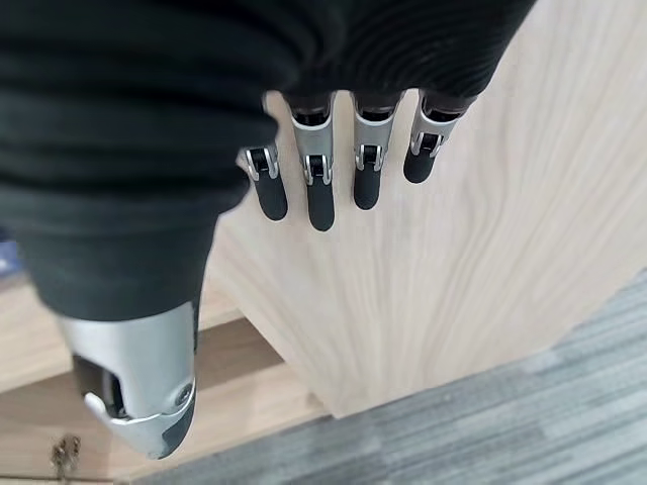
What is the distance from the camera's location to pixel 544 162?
0.190 metres

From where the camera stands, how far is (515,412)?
0.576m

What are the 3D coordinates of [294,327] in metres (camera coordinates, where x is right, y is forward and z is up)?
(-0.011, 0.282, -0.063)

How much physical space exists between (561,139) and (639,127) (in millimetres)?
55

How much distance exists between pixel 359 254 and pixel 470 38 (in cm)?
15.0

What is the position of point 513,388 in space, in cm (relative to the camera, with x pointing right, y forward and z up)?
(38.4, 59.7, -24.7)

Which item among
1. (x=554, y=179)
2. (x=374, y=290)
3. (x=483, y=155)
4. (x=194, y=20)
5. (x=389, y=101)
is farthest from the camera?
(x=374, y=290)

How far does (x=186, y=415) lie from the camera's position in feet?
0.294

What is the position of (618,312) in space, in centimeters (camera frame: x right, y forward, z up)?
(64.3, 65.5, -11.7)

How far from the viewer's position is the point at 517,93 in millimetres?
146

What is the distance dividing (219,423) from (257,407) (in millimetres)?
72

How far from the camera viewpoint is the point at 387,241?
0.694ft

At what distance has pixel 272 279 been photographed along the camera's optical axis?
0.701ft

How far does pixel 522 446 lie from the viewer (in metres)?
0.548

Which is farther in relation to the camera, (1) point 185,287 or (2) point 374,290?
(2) point 374,290

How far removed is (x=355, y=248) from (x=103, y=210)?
0.165 metres

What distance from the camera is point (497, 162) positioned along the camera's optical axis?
0.180 metres

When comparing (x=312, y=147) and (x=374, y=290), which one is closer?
(x=312, y=147)

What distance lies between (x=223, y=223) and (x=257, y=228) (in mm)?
17

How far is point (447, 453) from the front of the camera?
1.826 ft

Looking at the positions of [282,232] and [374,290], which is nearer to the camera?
[282,232]

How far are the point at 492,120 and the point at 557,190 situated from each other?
0.103 meters

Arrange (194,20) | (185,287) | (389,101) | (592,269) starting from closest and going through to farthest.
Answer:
1. (194,20)
2. (185,287)
3. (389,101)
4. (592,269)
